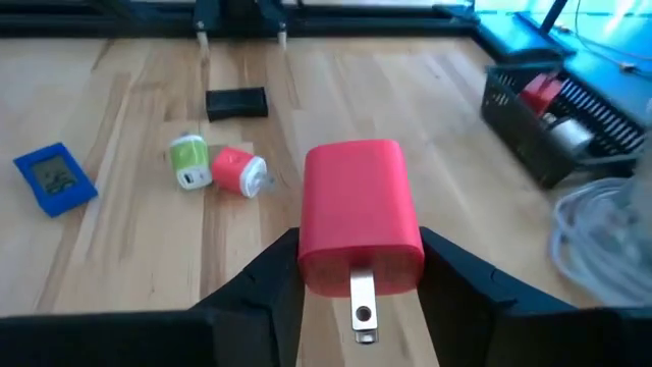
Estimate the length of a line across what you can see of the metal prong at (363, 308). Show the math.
Actual span ~ 1.7 cm
Edges: (361, 271), (365, 344)
Span in pixels = sqrt((365 - 361)**2 + (344 - 271)**2) = 73 px
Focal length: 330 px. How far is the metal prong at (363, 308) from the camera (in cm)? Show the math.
Depth = focal length * actual span / span in pixels = 330 * 1.7 / 73 = 7.7 cm
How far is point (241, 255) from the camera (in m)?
0.24
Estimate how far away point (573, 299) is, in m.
0.24
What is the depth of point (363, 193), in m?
0.09
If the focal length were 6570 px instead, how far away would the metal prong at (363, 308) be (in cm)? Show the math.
Depth = focal length * actual span / span in pixels = 6570 * 1.7 / 73 = 153.0 cm
